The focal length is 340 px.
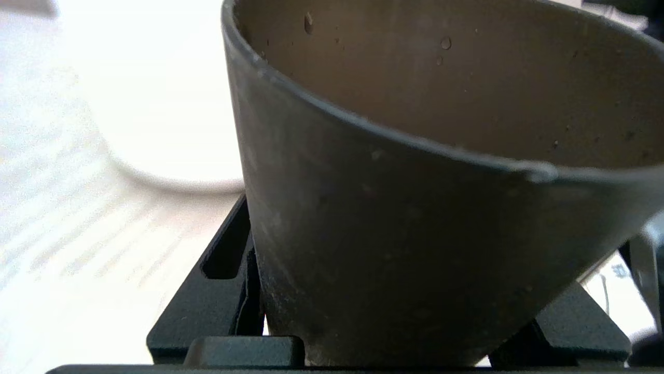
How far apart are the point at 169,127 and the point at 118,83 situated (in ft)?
0.159

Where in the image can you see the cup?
(414, 234)

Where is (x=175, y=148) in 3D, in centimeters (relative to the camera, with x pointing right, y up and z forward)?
(-13.1, 3.5, 28.3)

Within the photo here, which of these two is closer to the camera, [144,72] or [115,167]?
[144,72]

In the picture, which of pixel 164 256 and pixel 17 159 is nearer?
pixel 164 256

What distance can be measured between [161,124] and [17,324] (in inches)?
6.27

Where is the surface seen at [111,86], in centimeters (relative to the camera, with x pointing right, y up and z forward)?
(-17.3, 8.1, 26.3)

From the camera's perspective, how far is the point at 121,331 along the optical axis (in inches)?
7.87

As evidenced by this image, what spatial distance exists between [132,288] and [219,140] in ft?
0.397

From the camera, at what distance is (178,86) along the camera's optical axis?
248mm

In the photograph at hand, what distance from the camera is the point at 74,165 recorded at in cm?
31.9

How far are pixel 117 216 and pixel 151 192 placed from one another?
35 mm

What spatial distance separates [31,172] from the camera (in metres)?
0.309

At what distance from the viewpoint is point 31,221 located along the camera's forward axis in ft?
0.859

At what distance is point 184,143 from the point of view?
27.7 cm

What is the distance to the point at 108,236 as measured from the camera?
0.256m

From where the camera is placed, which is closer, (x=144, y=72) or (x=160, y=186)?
(x=144, y=72)

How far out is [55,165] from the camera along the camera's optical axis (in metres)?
0.318
